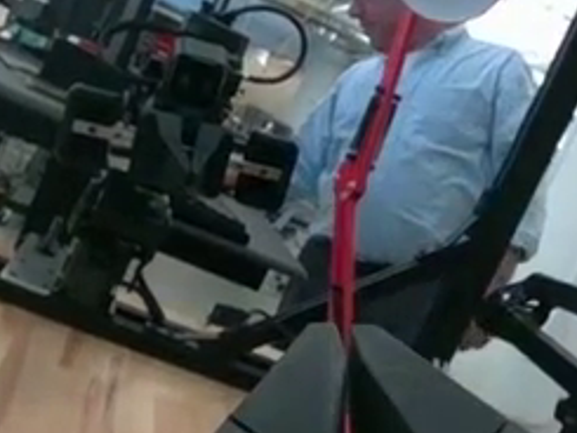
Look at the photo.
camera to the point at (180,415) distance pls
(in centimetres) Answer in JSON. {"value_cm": 52.7}
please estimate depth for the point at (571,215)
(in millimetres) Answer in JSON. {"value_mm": 3627}
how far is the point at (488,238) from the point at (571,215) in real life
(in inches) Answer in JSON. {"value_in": 122.6}
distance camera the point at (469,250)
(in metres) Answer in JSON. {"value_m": 0.742}
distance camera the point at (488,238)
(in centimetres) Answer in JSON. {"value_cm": 73.2}
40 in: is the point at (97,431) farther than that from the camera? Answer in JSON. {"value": false}
